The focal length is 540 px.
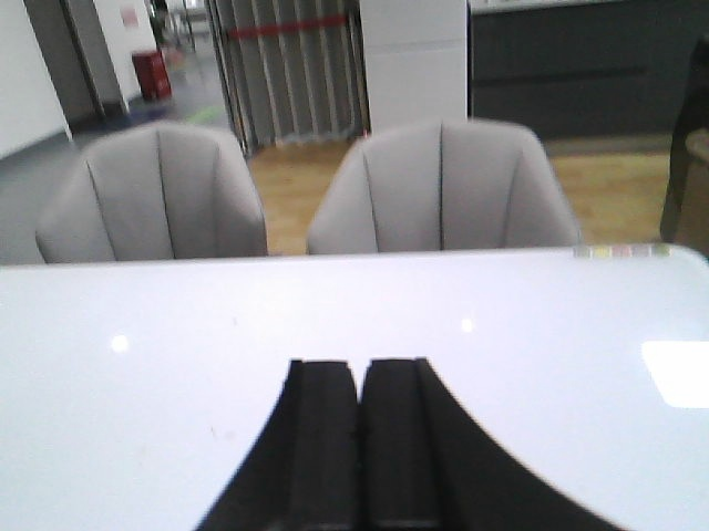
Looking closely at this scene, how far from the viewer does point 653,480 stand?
0.50 metres

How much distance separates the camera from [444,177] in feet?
3.41

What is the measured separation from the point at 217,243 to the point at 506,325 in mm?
725

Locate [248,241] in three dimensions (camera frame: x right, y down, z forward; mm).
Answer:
(-213, -23, 1137)

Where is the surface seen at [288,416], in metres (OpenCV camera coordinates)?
(-0.011, 0.028, 0.094)

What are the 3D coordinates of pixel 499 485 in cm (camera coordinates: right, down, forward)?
(2.0, 3.2, 7.6)

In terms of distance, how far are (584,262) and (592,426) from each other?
335 millimetres

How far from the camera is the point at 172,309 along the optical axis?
82.9cm

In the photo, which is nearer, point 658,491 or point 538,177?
point 658,491

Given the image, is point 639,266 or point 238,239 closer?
point 639,266

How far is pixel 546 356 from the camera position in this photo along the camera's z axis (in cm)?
65.3

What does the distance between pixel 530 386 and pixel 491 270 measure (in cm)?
25.2

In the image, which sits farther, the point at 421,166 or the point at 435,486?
the point at 421,166

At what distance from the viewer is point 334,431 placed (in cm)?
9.0

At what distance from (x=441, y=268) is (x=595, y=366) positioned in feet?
0.93

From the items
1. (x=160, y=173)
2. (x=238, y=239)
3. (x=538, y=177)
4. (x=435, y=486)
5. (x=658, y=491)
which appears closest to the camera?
(x=435, y=486)

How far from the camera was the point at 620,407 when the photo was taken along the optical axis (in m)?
0.57

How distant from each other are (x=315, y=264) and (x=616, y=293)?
45.0cm

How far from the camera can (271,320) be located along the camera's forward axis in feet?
2.54

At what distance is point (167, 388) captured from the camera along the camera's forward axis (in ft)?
2.20

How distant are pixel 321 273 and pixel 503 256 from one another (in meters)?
0.29

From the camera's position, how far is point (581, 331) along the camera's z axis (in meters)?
0.69

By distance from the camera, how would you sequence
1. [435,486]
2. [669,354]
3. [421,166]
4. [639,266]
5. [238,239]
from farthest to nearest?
[238,239] → [421,166] → [639,266] → [669,354] → [435,486]
